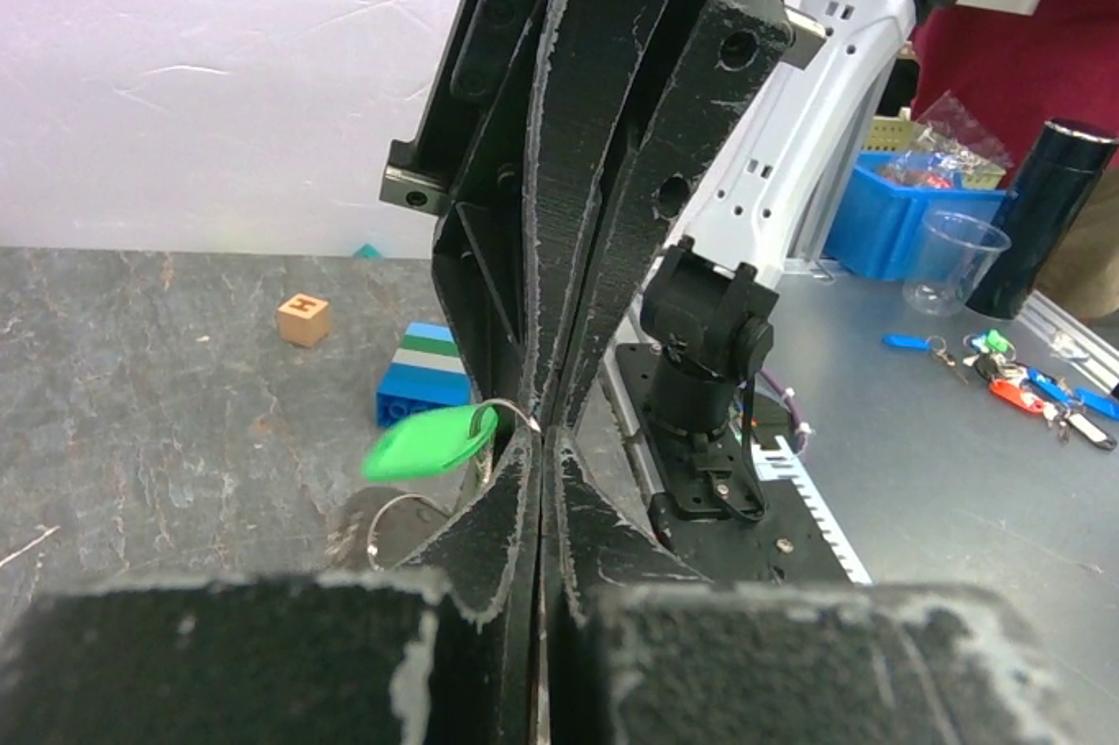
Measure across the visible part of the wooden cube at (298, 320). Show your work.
Real size ≈ 4.2 cm
Endpoints: (278, 320), (330, 320)
Size in the image = 330 − 278 = 52 px
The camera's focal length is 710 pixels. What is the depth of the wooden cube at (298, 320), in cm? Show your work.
Distance from the camera = focal length × real size / size in the image = 710 × 4.2 / 52 = 57.3 cm
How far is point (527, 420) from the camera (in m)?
0.152
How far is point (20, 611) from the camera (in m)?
0.372
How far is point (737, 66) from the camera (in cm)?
14.8
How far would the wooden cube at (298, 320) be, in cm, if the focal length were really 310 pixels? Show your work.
Distance from the camera = focal length × real size / size in the image = 310 × 4.2 / 52 = 25.0 cm
